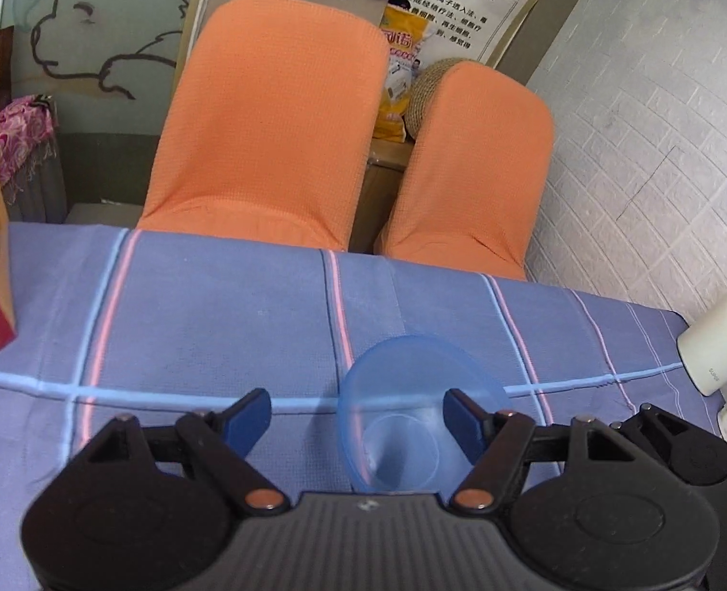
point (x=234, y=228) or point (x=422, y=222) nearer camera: point (x=234, y=228)
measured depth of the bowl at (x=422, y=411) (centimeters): 19.7
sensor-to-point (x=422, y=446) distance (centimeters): 18.9
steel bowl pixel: No steel bowl in view
